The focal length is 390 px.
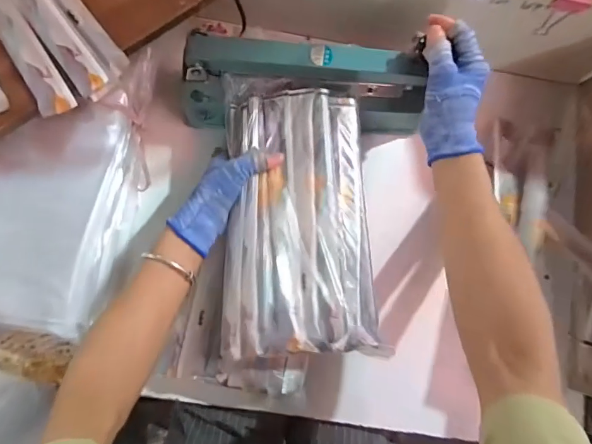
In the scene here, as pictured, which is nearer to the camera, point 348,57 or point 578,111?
point 348,57

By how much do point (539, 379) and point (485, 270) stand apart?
0.092 metres

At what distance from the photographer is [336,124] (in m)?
0.416

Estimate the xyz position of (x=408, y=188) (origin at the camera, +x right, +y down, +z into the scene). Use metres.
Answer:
(0.152, -0.045, 0.527)

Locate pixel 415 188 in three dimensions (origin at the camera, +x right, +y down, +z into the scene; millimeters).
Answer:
(162, -45, 525)

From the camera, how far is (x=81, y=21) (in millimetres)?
352

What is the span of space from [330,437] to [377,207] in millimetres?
302

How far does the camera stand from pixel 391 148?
0.520 metres

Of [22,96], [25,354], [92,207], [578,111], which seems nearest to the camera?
[22,96]

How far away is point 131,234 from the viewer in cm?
48.4

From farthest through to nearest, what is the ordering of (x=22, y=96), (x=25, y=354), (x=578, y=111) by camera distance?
1. (x=578, y=111)
2. (x=25, y=354)
3. (x=22, y=96)

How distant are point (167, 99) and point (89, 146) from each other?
147mm

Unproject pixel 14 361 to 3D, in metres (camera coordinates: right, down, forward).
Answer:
(-0.336, 0.166, 0.462)

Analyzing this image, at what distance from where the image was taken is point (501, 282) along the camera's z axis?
0.322 m

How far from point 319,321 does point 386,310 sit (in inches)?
6.19

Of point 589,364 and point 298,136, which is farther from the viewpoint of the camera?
point 589,364

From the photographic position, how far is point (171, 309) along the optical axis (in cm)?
38.2

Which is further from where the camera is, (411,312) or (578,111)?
(578,111)

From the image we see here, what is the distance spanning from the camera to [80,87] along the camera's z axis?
1.129 ft

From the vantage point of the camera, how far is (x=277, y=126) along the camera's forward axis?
0.425 m

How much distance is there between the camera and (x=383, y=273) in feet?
1.652

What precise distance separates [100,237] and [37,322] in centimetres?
10.8

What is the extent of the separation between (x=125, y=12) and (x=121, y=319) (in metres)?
0.281
